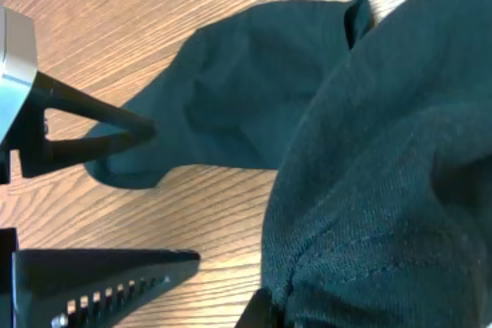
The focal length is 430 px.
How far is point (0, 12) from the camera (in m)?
0.143
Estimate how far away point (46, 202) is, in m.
0.489
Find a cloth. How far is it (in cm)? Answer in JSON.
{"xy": [227, 99], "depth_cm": 35.7}
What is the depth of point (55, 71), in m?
0.496
